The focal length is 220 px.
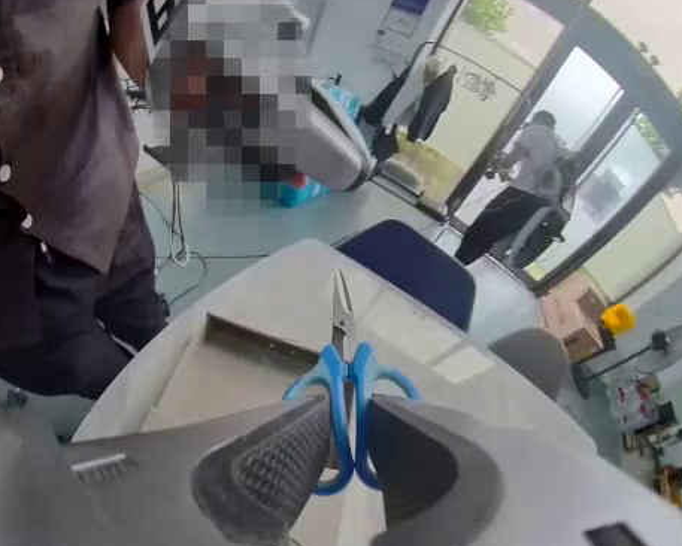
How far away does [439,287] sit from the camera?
49.2 cm

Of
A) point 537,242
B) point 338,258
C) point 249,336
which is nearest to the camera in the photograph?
point 249,336

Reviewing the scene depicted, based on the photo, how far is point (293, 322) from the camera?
348mm

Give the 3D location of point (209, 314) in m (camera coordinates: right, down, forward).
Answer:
(-0.183, 0.055, 0.287)

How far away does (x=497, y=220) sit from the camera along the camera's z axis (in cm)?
129.1

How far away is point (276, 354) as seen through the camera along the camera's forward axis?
30.7 cm

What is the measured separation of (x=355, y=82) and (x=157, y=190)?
6.453 ft

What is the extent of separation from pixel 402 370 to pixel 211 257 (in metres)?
1.31

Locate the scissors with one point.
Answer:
(345, 390)

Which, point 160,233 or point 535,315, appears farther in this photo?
point 535,315

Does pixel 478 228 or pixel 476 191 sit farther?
pixel 476 191

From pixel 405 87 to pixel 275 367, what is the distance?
6.835 feet

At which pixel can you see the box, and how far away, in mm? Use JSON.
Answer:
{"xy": [227, 360], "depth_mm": 281}

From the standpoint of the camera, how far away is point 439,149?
213.9 cm

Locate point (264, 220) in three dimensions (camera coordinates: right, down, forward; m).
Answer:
(-0.555, -0.389, 1.598)

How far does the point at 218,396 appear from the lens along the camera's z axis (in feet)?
0.81

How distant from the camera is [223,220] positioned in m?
1.49

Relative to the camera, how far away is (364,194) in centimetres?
222.4

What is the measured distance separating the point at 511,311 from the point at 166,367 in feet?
8.29
